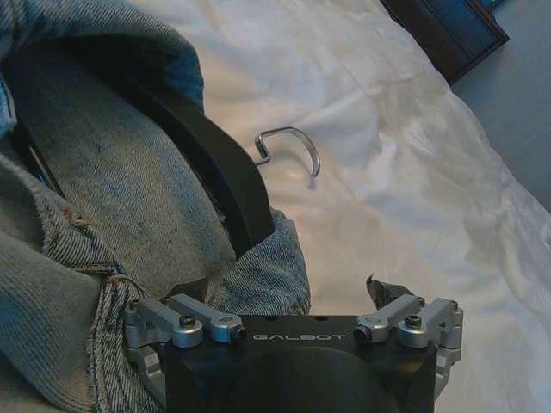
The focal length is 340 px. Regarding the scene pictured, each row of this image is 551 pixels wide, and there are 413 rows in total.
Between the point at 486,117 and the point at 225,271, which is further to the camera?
the point at 486,117

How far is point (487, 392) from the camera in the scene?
1.008 ft

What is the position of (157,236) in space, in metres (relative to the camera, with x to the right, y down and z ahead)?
(-0.058, 0.014, 0.173)

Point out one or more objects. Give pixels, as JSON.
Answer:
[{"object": "black clothes hanger", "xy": [228, 175]}]

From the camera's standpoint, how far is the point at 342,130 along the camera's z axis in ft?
1.325

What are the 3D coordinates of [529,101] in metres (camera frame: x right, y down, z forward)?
(2.050, -0.849, 2.629)

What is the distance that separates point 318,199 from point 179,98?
16.6 cm

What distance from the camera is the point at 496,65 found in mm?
2631

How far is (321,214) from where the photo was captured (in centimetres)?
32.5

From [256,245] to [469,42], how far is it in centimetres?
278.6

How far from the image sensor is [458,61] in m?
2.381

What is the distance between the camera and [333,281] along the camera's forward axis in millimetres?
290

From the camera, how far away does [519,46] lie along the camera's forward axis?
8.286 feet

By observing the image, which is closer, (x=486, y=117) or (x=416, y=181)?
(x=416, y=181)

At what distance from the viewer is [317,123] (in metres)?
0.386

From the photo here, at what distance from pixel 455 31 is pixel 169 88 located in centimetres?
274.1

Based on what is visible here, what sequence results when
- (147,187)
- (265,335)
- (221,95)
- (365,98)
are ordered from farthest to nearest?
(365,98)
(221,95)
(147,187)
(265,335)

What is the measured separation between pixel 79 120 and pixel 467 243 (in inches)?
17.21
